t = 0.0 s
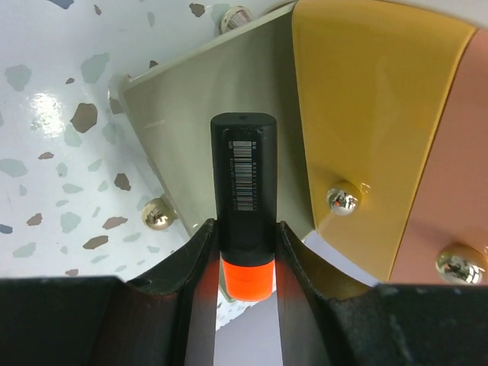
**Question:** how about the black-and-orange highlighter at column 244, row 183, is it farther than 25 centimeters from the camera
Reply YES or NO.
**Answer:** NO

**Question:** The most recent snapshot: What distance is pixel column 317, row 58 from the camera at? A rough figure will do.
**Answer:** 15 centimeters

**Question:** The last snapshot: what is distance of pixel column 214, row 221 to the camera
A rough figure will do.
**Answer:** 13 centimeters

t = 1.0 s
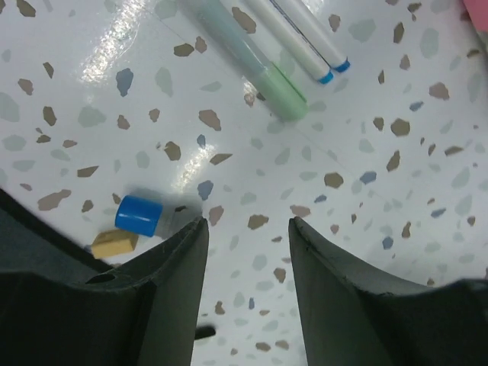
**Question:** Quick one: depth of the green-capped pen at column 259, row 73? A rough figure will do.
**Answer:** 22 centimeters

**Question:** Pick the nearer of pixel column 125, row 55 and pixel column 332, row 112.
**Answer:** Pixel column 125, row 55

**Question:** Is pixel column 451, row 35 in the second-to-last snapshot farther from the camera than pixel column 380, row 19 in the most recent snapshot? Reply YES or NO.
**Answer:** NO

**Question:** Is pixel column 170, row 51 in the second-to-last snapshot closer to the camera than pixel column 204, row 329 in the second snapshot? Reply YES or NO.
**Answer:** YES

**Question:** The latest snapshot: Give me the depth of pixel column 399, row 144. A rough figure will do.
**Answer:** 26 centimeters

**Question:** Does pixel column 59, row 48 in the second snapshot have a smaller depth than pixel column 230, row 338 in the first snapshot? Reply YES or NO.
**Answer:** YES

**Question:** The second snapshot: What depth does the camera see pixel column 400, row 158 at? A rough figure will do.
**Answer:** 27 centimeters

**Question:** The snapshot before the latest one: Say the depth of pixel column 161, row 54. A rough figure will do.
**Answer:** 21 centimeters

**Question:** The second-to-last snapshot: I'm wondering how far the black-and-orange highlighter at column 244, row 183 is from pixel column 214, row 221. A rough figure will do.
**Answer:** 3 centimeters

